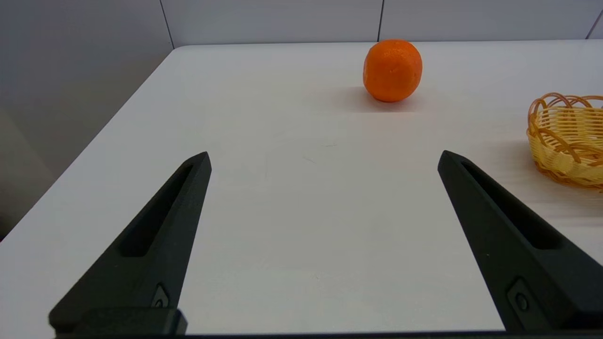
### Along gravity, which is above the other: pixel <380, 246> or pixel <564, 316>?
Pixel <564, 316>.

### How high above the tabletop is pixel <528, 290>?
130 mm.

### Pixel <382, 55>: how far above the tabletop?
64 mm.

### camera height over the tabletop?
200 mm.

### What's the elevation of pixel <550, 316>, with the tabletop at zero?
132 mm.

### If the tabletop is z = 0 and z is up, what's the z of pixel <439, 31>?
17 mm.

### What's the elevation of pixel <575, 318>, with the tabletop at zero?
136 mm.

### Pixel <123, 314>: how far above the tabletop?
142 mm.

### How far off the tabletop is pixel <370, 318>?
0 mm.

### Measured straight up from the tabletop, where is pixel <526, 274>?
132 mm.

